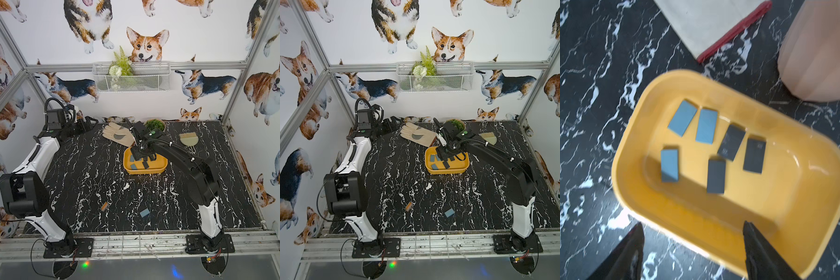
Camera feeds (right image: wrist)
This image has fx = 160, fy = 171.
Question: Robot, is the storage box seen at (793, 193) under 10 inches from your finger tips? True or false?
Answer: true

